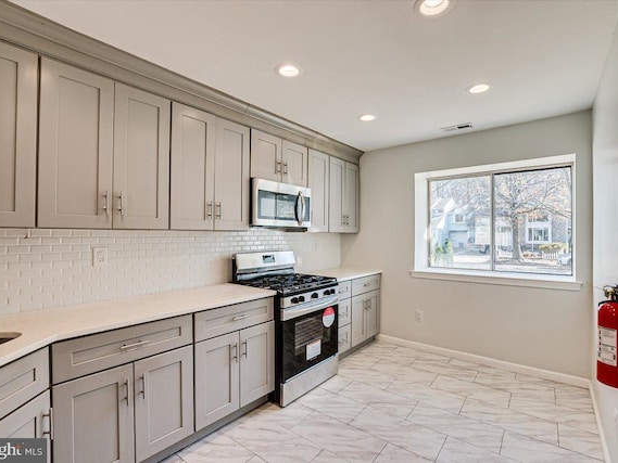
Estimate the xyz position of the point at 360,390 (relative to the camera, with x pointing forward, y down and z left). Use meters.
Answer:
(2.88, 1.43, -0.46)

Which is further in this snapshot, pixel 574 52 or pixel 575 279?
pixel 575 279

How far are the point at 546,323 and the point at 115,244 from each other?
3811 millimetres

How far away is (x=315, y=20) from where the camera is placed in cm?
167

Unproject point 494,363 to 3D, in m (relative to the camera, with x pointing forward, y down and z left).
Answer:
(3.32, 1.38, -1.94)

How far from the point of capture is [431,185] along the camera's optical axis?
4.07m

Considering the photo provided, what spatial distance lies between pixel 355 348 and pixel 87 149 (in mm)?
3268

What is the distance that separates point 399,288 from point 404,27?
301 centimetres

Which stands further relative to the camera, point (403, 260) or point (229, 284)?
point (403, 260)

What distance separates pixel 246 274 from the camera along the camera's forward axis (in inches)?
122

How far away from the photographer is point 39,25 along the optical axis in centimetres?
169

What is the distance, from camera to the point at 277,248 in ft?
11.8

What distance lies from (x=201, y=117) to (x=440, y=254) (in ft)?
10.2

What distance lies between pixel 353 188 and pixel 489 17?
2723 mm

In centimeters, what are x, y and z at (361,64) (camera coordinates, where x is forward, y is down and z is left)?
(209, -108, -34)

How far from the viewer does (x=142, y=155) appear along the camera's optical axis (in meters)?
2.20

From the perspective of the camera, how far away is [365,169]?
4.34m

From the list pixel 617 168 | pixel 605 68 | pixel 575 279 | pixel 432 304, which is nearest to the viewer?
pixel 617 168

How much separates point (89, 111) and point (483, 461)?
10.4 ft

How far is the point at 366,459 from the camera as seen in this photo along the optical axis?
2018 millimetres

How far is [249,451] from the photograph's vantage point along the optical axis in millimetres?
2094

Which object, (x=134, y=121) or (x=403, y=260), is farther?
(x=403, y=260)

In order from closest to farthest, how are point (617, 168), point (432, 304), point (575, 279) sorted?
1. point (617, 168)
2. point (575, 279)
3. point (432, 304)
